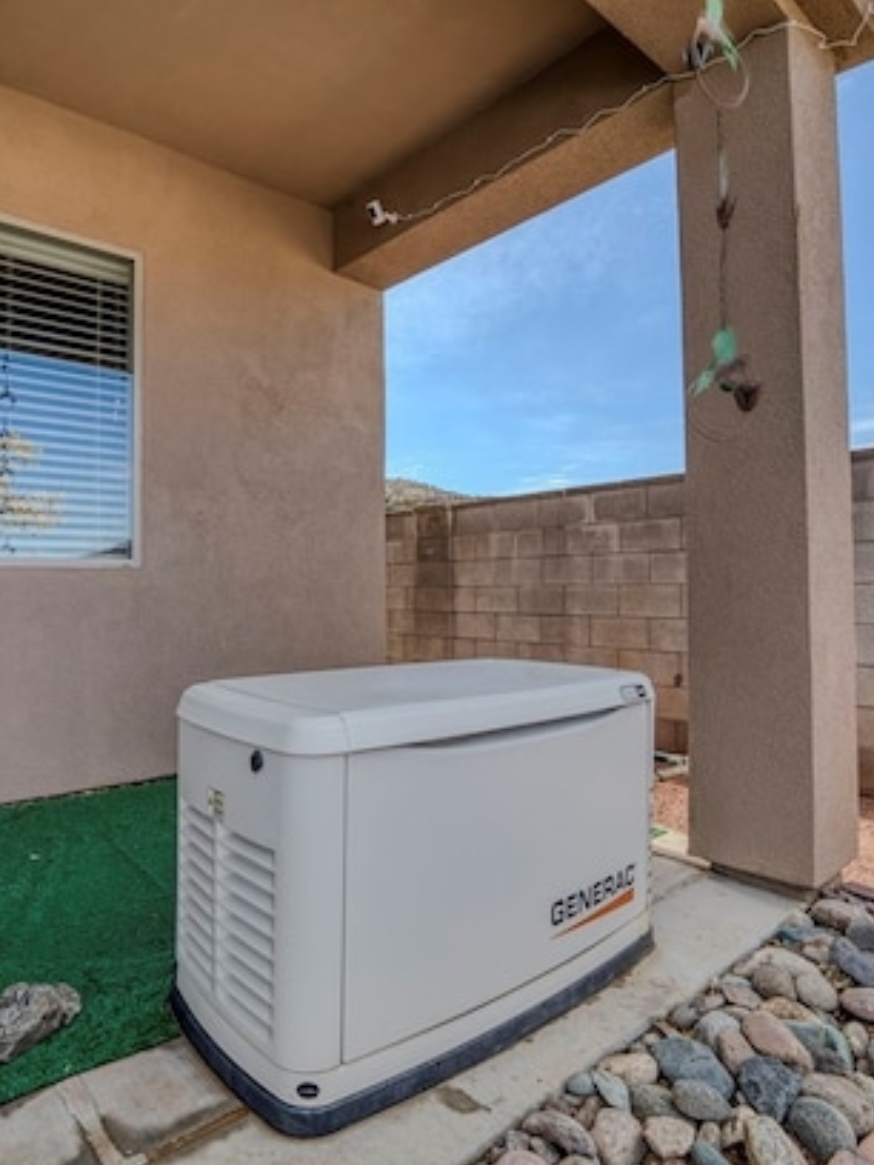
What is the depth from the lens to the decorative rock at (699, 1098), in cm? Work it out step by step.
Opposite edges: (672, 1087), (731, 1117)
Actual span across the line of sight ≈ 12.0 cm
Span in the image = √((731 - 672)² + (1117 - 1087)²) = 66 px
Focal length ≈ 690 px
Depth = focal length × actual span / span in the image = 690 × 12.0 / 66 = 125.5 cm
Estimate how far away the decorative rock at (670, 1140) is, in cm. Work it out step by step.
Opposite edges: (643, 1135), (696, 1135)
Actual span across the line of sight ≈ 9.3 cm
Span in the image = 696 - 643 = 53 px
Depth = focal length × actual span / span in the image = 690 × 9.3 / 53 = 121.1 cm
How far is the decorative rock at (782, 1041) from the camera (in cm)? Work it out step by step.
Opposite edges: (742, 1015), (812, 1069)
Actual span across the line of sight ≈ 18.1 cm
Span in the image = √((812 - 742)² + (1069 - 1015)²) = 88 px
Depth = focal length × actual span / span in the image = 690 × 18.1 / 88 = 141.9 cm
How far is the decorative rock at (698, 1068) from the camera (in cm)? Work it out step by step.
Opposite edges: (652, 1054), (731, 1075)
Actual span across the line of sight ≈ 16.2 cm
Span in the image = √((731 - 652)² + (1075 - 1054)²) = 82 px
Depth = focal length × actual span / span in the image = 690 × 16.2 / 82 = 136.3 cm
